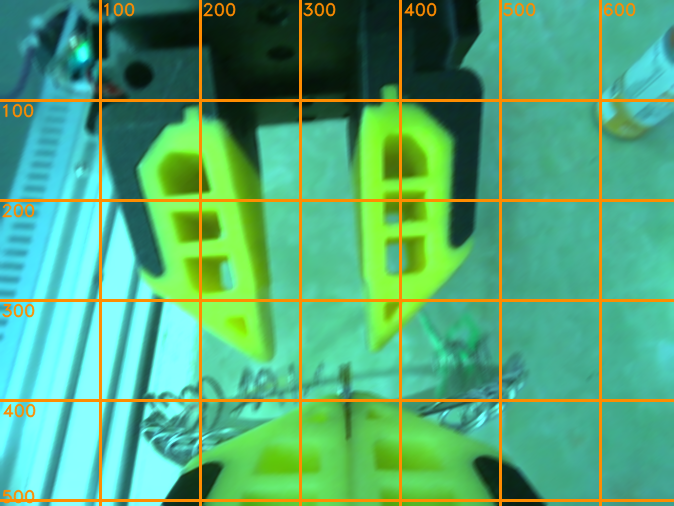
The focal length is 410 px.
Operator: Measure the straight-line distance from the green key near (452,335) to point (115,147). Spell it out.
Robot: twenty-eight centimetres
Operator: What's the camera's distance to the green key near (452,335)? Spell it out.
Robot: thirty-two centimetres
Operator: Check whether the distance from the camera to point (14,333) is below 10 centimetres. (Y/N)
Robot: N
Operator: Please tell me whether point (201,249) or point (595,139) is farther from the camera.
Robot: point (595,139)
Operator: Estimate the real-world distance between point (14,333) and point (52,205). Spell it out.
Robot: ten centimetres
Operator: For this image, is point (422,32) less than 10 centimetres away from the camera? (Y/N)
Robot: Y
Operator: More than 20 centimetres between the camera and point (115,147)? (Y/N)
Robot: N
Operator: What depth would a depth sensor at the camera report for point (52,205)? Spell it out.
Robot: thirty-three centimetres
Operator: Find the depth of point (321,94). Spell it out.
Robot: twelve centimetres
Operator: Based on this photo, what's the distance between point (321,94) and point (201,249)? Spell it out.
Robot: six centimetres
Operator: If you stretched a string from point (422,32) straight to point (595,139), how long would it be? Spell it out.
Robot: thirty-seven centimetres
